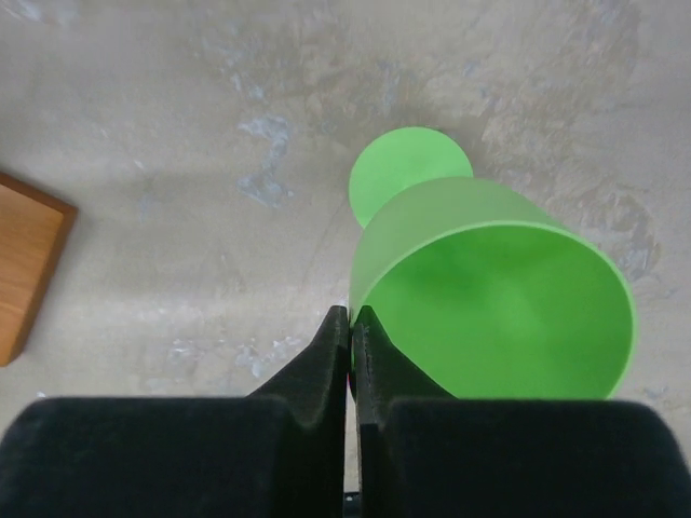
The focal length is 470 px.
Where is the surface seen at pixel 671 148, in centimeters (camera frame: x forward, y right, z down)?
(31.7, 22.5, -7.7)

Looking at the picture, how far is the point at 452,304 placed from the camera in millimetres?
182

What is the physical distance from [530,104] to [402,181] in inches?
4.49

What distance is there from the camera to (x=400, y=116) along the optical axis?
30.6 centimetres

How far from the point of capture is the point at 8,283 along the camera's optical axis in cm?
30.4

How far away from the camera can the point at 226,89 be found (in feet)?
0.980

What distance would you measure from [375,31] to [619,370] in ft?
0.806

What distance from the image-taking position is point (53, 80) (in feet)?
0.965

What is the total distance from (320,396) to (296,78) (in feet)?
0.858

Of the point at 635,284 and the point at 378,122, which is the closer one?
the point at 378,122

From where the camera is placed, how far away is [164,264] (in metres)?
0.325

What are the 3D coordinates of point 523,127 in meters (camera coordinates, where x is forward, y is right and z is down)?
(0.311, 0.119, -0.087)

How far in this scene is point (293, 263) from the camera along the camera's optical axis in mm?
328

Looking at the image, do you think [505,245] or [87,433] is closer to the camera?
[87,433]

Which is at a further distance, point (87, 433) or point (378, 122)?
point (378, 122)

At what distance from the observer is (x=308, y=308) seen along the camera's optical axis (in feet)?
1.104

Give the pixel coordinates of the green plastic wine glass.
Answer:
[493, 290]

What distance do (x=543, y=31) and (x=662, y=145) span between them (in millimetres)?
115
